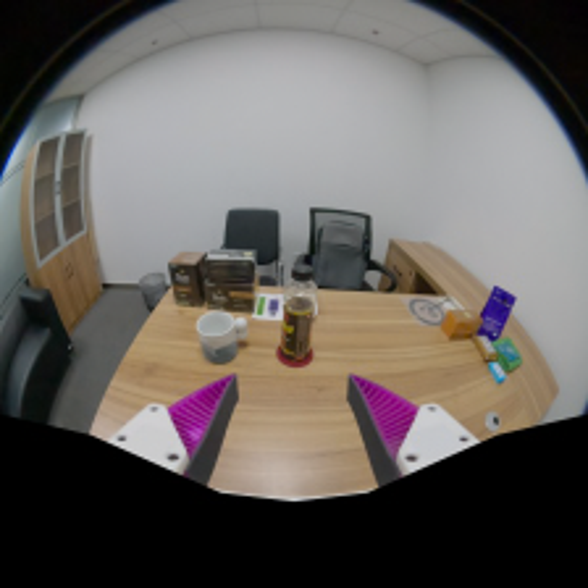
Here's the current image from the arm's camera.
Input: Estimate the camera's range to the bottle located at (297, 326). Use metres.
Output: ~0.429 m
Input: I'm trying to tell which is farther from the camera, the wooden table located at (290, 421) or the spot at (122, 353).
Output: the spot at (122, 353)
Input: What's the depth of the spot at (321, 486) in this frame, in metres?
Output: ~0.276 m
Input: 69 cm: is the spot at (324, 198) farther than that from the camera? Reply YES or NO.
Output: YES
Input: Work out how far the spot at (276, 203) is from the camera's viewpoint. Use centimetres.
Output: ~170.4 cm
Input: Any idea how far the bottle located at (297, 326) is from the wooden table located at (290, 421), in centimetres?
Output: ~18.8 cm
